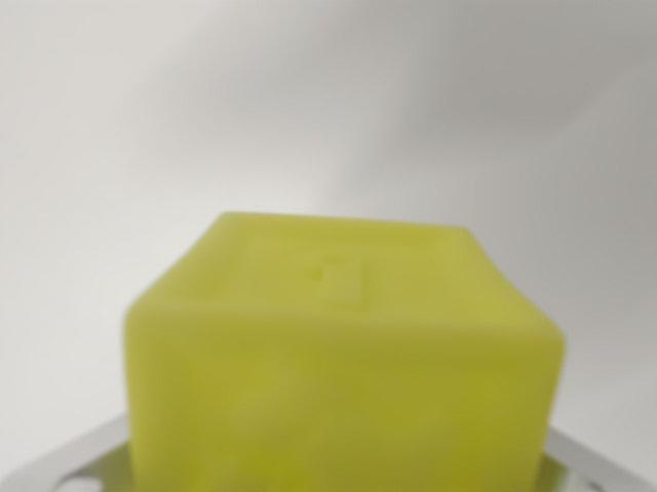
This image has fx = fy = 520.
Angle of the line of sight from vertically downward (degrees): 17
